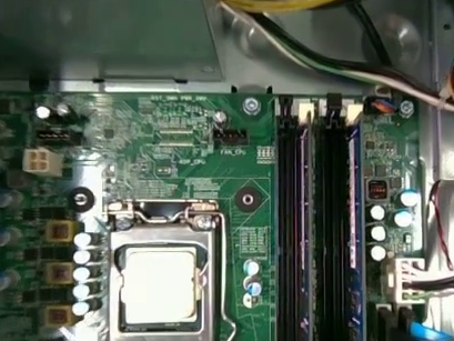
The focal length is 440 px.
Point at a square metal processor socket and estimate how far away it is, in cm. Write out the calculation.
Pixel: (159, 292)
Edges: (158, 247), (158, 322)
Apparent size = 322 - 247 = 75 px
Physical size: about 3.3 cm
Depth = focal length * physical size / apparent size = 440 * 3.3 / 75 = 19.4 cm
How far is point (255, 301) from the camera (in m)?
0.198
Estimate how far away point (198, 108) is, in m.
0.203
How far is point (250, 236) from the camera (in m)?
0.200
